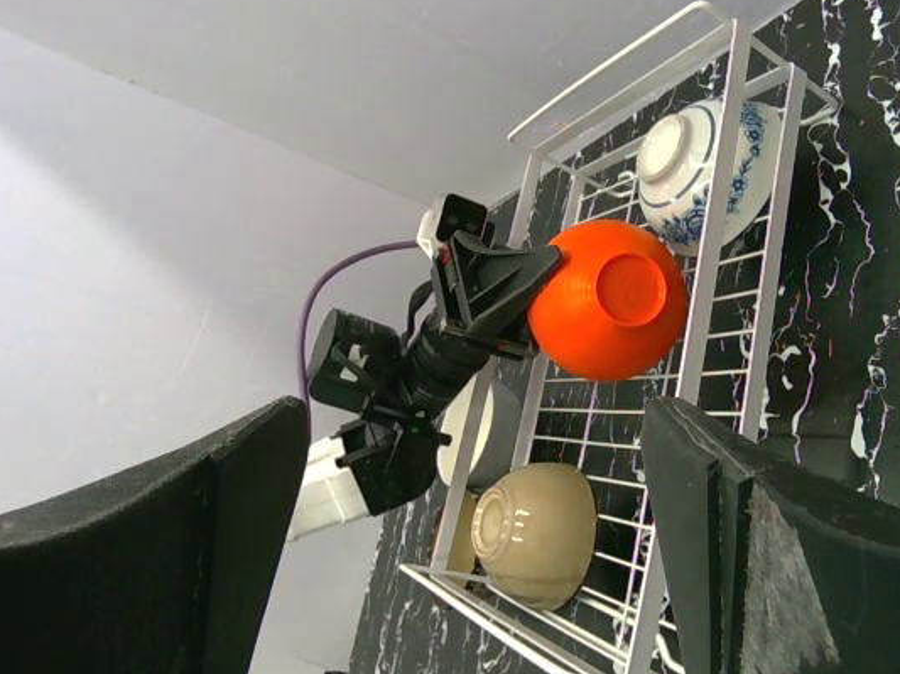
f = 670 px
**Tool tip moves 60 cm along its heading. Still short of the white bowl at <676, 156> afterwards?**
no

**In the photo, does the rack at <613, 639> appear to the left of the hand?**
no

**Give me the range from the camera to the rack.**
49.6 cm

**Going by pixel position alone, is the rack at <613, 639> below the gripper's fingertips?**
yes

